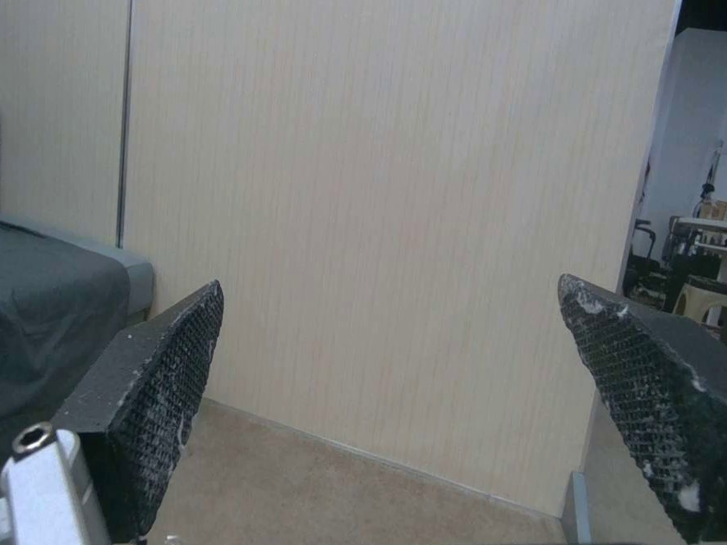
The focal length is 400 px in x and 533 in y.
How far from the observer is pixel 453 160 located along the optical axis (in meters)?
0.866

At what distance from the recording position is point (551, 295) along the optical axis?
0.858 m

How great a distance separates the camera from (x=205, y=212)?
1000 mm

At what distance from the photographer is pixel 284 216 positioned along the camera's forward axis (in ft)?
3.125

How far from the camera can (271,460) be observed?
907 millimetres

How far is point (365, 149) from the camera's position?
89.8 centimetres

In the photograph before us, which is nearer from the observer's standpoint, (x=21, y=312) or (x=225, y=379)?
(x=21, y=312)

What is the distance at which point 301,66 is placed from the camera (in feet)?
2.973

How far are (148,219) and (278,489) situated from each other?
2.079 feet

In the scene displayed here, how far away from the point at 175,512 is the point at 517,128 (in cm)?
87.7

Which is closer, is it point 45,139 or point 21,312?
point 21,312

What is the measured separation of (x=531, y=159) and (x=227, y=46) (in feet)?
2.322

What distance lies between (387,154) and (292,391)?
1.664 feet

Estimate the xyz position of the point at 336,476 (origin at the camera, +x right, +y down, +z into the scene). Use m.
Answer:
(-0.063, 0.351, 0.904)

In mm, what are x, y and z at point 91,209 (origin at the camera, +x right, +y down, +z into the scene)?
(-743, -128, 1068)

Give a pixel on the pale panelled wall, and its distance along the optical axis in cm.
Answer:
[387, 191], 89.8 cm

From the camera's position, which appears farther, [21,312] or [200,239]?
[200,239]

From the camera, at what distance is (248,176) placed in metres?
0.959
